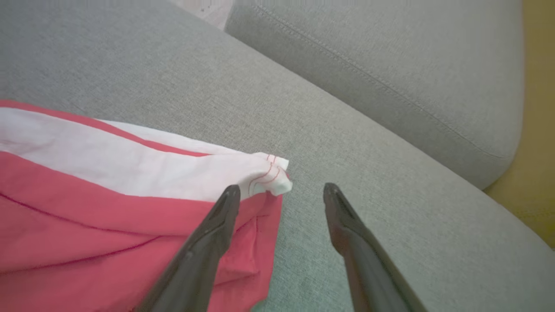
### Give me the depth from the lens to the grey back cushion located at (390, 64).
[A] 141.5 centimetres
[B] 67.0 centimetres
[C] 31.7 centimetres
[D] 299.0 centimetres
[C] 31.7 centimetres

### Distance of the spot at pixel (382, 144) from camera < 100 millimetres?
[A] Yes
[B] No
[B] No

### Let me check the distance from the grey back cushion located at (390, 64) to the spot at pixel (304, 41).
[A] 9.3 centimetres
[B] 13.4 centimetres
[B] 13.4 centimetres

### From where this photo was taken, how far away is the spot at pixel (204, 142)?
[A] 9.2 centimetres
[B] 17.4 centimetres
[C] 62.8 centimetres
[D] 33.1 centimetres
[B] 17.4 centimetres

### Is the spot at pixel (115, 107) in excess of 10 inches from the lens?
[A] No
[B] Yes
[A] No

